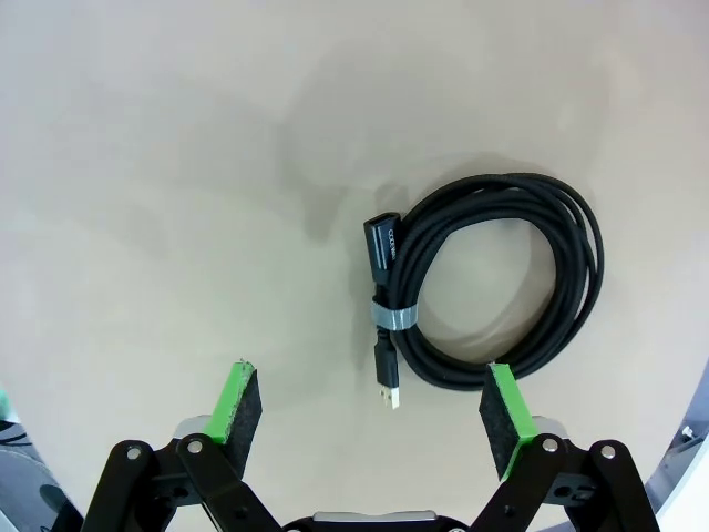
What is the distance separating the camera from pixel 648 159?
0.620 feet

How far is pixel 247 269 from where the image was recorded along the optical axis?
7.75 inches

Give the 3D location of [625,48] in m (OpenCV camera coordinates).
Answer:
(0.152, -0.127, 0.164)

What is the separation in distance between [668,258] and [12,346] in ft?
1.491

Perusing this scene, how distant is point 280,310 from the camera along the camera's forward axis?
20.6cm

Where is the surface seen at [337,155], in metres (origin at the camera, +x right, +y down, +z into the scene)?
(-0.009, -0.054, 0.180)

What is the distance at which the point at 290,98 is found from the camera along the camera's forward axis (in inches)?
6.64

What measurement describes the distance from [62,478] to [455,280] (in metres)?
0.359

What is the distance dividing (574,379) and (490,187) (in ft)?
0.513

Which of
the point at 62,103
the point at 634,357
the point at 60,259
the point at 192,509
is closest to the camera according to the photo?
the point at 62,103

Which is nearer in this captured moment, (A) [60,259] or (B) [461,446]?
(A) [60,259]

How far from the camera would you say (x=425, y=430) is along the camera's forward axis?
245mm

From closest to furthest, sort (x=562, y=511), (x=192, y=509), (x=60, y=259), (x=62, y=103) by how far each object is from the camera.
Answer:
(x=62, y=103) < (x=60, y=259) < (x=192, y=509) < (x=562, y=511)

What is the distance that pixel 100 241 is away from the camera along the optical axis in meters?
0.184

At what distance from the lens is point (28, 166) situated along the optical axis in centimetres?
16.4

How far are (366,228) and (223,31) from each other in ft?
0.376

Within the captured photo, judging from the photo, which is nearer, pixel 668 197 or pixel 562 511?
pixel 668 197

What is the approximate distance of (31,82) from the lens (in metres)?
0.147

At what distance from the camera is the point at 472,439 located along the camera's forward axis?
0.253 metres

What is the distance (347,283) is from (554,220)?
0.357 feet

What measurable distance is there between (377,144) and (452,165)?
3.8 centimetres

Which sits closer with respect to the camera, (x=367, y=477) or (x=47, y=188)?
(x=47, y=188)

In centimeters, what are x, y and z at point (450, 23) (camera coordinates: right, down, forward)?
(4.4, -11.7, 16.0)
